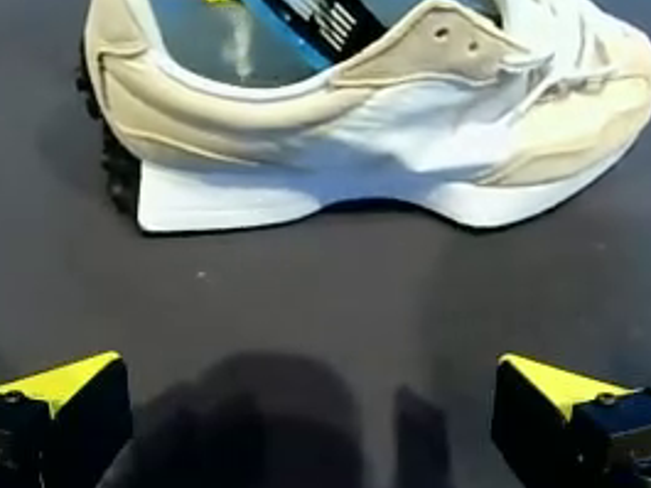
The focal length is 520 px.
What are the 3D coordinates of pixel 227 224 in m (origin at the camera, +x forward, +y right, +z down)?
(0.226, -0.043, -0.008)

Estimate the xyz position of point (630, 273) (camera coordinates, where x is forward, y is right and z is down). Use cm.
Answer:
(23.9, 15.8, 2.0)

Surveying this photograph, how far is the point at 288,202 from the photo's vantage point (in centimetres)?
22.2

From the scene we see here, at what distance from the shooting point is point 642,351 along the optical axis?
22.1 cm

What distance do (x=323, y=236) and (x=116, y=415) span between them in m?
0.148

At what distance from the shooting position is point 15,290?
209 millimetres

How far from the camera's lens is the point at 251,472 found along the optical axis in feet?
0.626

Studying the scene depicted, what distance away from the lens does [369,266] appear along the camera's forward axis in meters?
0.231

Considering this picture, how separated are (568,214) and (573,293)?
0.043m

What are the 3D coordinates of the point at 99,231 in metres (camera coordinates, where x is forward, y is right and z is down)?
(0.225, -0.104, -0.003)

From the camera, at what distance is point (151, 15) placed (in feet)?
0.475

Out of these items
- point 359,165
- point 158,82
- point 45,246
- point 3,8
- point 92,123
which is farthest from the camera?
point 3,8

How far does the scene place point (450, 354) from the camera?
217 millimetres

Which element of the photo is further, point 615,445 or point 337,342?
point 337,342

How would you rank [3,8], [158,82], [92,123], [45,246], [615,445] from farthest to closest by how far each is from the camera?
[3,8] → [92,123] → [45,246] → [158,82] → [615,445]

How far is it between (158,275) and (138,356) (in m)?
0.037

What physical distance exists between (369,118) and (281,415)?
120 mm

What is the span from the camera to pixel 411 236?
238mm

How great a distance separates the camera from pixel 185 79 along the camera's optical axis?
158mm

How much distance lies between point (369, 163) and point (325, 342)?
0.076 m

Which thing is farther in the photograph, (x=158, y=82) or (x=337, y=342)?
(x=337, y=342)

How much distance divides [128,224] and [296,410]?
112 millimetres
